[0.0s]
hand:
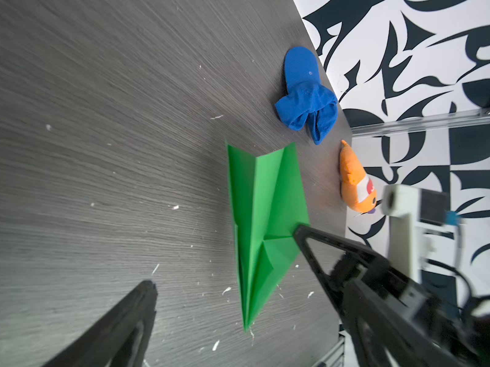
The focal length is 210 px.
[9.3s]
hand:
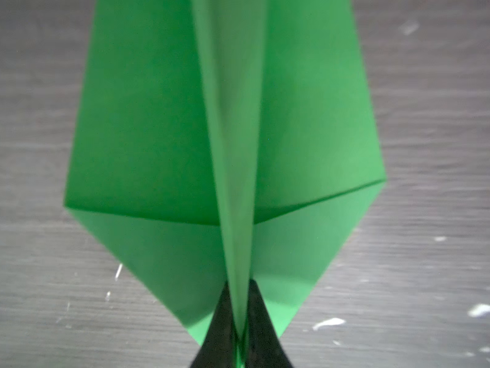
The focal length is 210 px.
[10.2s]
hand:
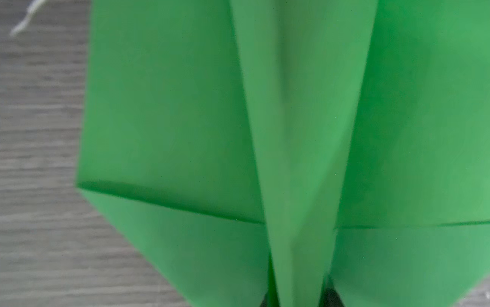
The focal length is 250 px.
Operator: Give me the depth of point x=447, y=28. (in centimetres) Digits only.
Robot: 6.1
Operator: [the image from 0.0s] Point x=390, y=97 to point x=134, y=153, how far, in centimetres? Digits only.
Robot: 80.4
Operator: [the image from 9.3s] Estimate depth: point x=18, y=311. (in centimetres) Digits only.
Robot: 11.4
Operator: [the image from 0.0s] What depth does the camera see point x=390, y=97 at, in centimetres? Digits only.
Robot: 67.5
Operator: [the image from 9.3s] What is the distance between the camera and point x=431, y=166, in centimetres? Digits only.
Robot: 8.5
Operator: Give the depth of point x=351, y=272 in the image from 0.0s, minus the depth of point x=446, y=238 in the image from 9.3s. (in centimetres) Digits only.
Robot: 10.8
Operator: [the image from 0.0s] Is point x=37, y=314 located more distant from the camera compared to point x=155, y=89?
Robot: no
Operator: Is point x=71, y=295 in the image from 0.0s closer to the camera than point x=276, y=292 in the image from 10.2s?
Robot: no
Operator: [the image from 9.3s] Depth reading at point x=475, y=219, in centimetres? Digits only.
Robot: 9.3
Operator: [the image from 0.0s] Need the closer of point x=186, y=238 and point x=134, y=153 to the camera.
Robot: point x=134, y=153
